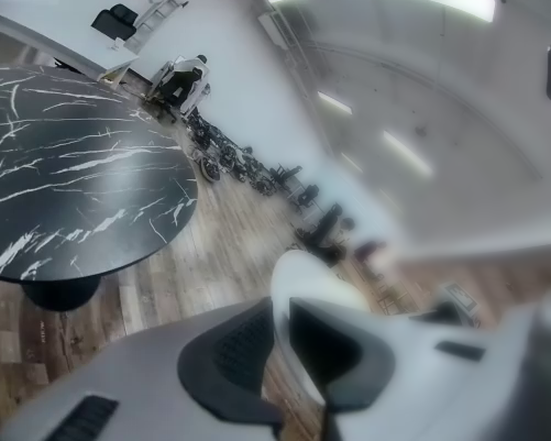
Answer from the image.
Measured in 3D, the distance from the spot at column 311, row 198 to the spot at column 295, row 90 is 3.52 m.
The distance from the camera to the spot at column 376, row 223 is 5.56 m.
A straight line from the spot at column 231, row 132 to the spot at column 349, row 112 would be 3.21 m long.
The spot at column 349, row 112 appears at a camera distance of 3.18 m.
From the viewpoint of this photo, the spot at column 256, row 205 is 3.17 m away.
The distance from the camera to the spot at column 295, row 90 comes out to 4.28 m.
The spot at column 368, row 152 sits 5.36 m from the camera.
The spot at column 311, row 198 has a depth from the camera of 5.60 m.
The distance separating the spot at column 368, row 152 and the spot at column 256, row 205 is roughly 4.90 m.
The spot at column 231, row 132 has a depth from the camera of 4.45 m.
